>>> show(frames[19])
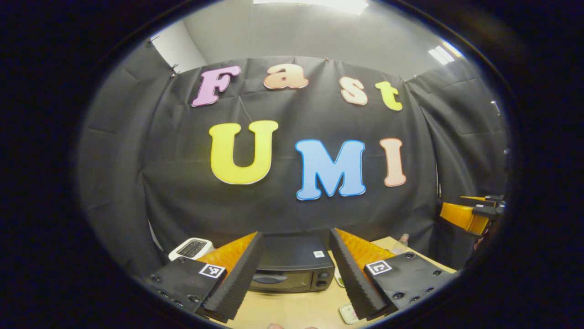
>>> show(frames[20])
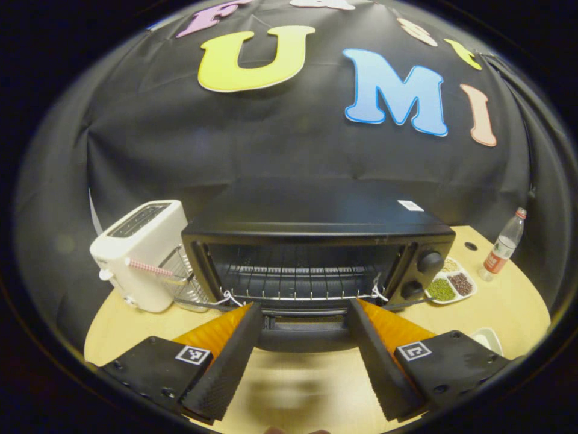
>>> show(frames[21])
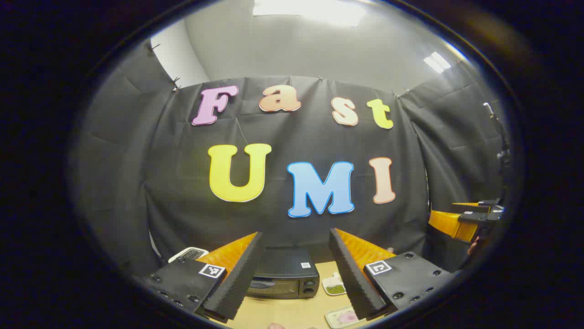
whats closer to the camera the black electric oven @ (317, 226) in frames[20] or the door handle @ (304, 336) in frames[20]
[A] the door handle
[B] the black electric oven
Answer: A
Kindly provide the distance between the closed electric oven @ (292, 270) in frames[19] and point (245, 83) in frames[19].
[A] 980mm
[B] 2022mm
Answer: A
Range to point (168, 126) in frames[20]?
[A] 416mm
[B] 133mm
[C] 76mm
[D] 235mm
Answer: A
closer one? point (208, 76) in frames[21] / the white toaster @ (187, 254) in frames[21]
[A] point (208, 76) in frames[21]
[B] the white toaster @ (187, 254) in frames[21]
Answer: B
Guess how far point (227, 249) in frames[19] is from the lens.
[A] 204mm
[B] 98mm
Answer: B
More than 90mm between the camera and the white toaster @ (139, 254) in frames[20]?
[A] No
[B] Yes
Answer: B
